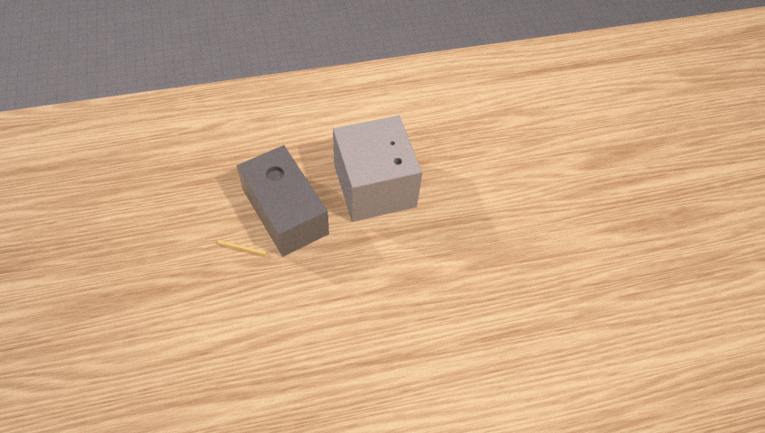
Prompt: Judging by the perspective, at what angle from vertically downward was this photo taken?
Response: Approx. 32°

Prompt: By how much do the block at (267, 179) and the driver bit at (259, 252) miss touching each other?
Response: Approx. 0.9 cm

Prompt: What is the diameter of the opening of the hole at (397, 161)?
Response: Approx. 0.7 cm

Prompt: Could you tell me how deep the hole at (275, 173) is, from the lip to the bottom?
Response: Approx. 0.6 cm

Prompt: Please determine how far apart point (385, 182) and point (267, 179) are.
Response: Approx. 9.7 cm

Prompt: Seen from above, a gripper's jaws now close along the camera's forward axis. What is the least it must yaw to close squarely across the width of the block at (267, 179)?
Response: Approx. 59°

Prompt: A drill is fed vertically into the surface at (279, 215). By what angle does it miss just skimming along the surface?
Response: Approx. 90°

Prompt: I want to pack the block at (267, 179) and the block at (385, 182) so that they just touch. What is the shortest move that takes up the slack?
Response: Approx. 2.3 cm

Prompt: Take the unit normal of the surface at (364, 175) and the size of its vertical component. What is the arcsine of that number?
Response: Approx. 90°

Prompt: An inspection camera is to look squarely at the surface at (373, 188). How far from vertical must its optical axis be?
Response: Approx. 90°

